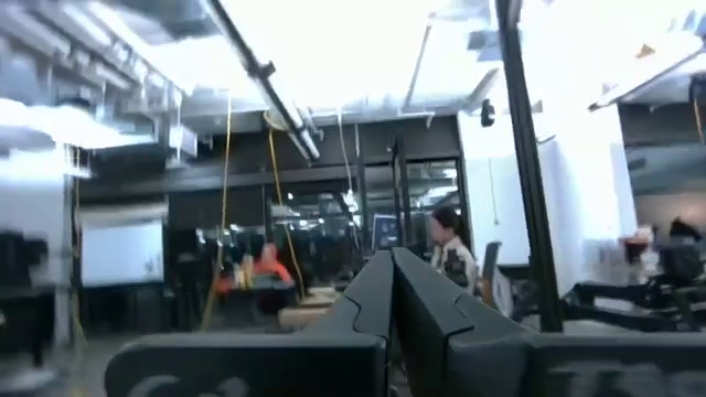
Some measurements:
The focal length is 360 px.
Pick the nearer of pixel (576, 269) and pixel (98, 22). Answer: Pixel (98, 22).
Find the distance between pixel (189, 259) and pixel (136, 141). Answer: 1.65 m.
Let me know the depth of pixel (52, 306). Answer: 3.54 m.
